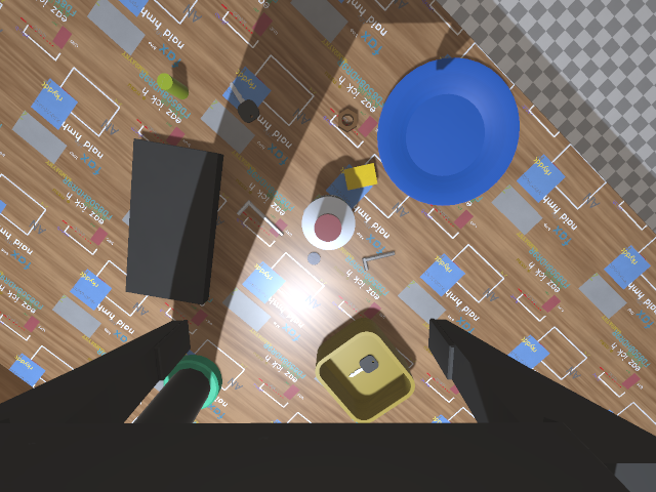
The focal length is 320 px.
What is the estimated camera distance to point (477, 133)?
44.5cm

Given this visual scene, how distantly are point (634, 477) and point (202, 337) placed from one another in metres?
0.53

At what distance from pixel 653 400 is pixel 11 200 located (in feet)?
3.48

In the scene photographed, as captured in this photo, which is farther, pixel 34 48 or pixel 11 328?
pixel 11 328

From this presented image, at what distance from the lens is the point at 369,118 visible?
448 mm

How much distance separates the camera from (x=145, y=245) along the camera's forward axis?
463 mm

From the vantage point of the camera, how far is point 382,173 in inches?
18.17

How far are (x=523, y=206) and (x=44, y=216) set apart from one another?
717 millimetres

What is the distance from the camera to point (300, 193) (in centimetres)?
46.9

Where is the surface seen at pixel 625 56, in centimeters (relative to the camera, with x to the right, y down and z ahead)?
(115.9, -73.6, 123.9)

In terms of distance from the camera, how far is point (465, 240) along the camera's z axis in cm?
47.7

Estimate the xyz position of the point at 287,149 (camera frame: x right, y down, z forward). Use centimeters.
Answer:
(-5.8, -13.9, 45.8)

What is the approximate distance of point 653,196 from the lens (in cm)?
133.5

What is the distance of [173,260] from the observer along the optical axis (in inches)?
18.36

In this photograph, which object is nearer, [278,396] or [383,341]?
[383,341]

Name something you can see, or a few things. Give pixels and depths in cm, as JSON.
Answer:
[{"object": "bottle", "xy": [328, 222], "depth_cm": 34.4}, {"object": "coin", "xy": [314, 258], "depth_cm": 48.5}, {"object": "nut", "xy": [350, 114], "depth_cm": 43.6}, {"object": "plate", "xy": [448, 131], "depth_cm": 44.5}, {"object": "hex key", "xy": [375, 257], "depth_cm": 47.9}, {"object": "tray", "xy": [363, 386], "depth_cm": 52.3}]

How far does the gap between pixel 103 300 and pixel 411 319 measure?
491mm

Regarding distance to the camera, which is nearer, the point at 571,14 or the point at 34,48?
the point at 34,48
